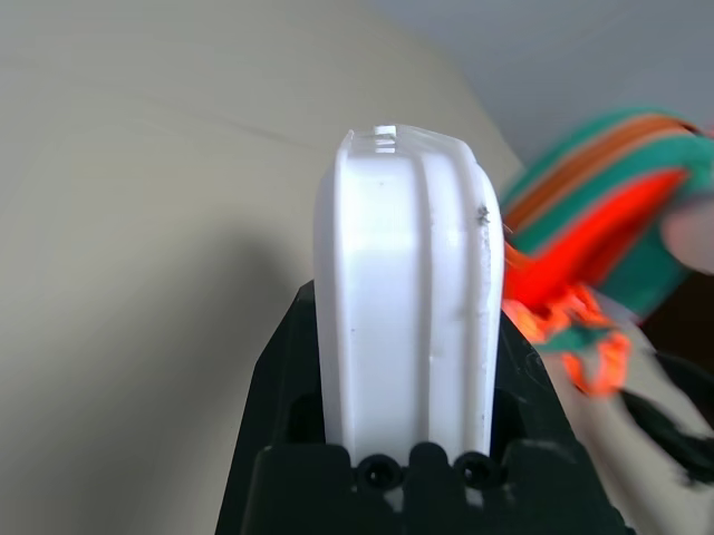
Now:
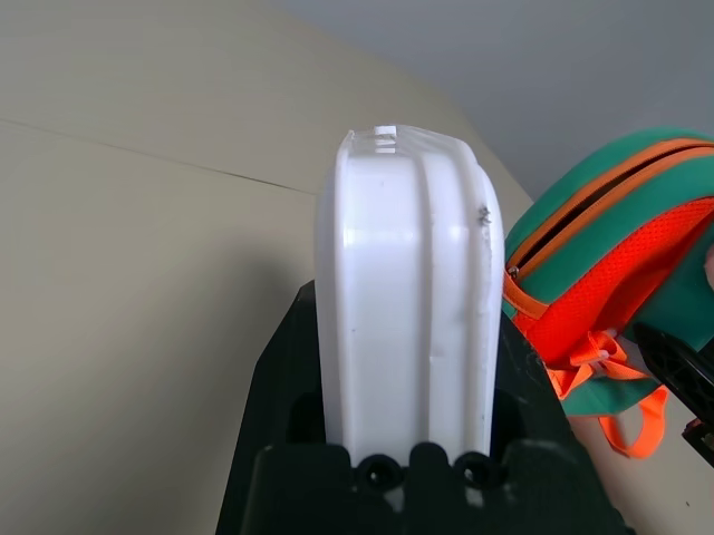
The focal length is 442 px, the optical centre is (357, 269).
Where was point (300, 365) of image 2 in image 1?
on the gripper
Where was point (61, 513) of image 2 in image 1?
[140, 407]
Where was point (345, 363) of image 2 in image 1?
moved
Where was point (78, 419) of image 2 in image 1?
[143, 337]
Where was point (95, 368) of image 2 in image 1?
[151, 297]
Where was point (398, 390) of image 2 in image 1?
moved
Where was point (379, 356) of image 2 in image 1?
moved
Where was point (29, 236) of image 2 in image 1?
[85, 182]
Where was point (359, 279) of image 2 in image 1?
moved
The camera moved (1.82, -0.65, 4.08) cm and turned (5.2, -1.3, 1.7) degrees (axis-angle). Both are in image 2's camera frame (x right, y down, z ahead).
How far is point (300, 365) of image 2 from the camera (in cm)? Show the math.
In image 1: it moves with the camera, so can't triangulate
Depth ≈ 8.4 cm
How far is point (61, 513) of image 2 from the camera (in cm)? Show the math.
In image 1: (140, 407)
Lens distortion: small
Corrected for the turn = (140, 407) rotated by (-5.2, 1.3, -1.7) degrees = (150, 457)
Shift in x = 150 − 61 = 89 px
Pixels from centre = 150 − 357 = -207 px
Depth = (focal length × move right − pixels from centre × move ahead) ÷ shift = (442 × 1.82 − (-207) × 4.08) ÷ 89 = (804.44 − (-844.56)) ÷ 89 = 1649 ÷ 89 = 18.5 cm
